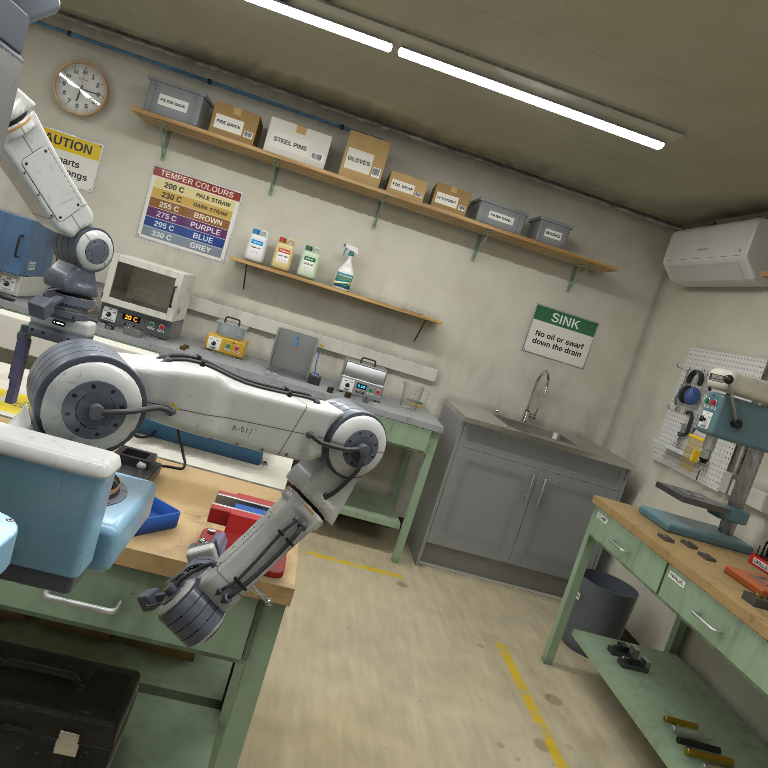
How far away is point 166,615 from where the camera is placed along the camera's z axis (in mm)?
822

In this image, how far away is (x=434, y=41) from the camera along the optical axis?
2640mm

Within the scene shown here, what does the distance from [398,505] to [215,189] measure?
7.446ft

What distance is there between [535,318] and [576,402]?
2.046 feet

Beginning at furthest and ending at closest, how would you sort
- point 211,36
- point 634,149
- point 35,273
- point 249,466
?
point 35,273
point 211,36
point 634,149
point 249,466

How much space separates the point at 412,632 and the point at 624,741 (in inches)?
37.23

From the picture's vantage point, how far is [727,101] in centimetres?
239.0

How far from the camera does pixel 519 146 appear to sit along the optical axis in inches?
145.09

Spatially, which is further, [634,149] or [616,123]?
[634,149]

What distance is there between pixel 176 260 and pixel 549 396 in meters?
2.488

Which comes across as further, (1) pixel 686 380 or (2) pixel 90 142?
(2) pixel 90 142

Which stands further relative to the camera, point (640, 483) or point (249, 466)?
point (640, 483)

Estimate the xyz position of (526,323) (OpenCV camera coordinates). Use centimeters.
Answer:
(91.0, -38.6, 430.2)

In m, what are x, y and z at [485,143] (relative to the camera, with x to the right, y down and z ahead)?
(0.577, -1.367, 3.828)

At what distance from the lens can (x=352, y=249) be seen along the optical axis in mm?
4014

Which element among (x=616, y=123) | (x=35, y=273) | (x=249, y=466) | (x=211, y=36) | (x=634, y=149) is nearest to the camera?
(x=249, y=466)

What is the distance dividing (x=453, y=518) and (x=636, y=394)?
146.2 centimetres

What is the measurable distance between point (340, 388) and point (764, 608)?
2335 millimetres

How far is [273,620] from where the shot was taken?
1240 mm

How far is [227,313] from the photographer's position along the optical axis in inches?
160.80

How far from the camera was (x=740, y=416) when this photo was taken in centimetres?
274.3

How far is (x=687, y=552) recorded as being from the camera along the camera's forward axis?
2480mm

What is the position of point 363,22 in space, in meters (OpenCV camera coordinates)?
(-0.080, -1.419, 2.645)
